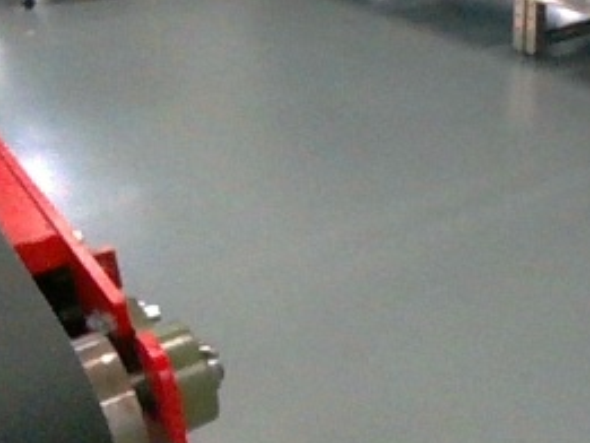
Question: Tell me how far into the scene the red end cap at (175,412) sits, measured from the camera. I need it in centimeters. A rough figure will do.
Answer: Depth: 50 cm.

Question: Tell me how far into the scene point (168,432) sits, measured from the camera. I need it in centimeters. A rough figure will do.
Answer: Depth: 51 cm.

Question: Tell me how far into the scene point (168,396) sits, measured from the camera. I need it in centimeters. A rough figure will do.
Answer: Depth: 50 cm.

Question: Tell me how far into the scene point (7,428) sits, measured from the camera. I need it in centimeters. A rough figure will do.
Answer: Depth: 48 cm.

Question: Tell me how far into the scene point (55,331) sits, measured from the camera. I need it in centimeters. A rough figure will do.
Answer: Depth: 53 cm.

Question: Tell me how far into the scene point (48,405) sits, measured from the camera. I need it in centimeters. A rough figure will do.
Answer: Depth: 49 cm.

